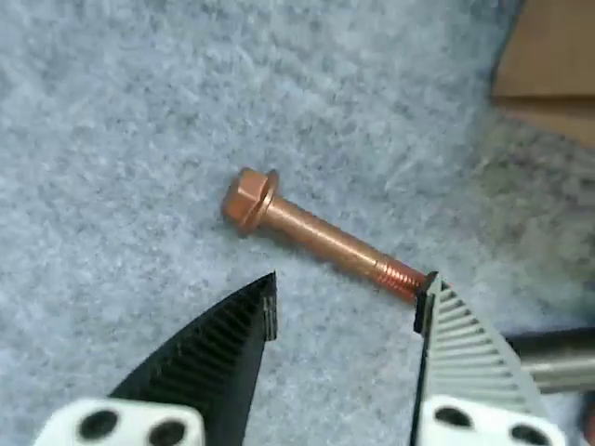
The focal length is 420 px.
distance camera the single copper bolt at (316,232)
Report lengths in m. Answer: 0.11 metres
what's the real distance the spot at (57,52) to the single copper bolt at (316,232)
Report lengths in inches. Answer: 3 inches
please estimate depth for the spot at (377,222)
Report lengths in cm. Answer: 12 centimetres
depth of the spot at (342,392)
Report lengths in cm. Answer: 14 centimetres
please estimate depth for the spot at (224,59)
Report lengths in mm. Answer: 103 millimetres
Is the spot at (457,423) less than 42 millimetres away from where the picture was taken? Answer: no
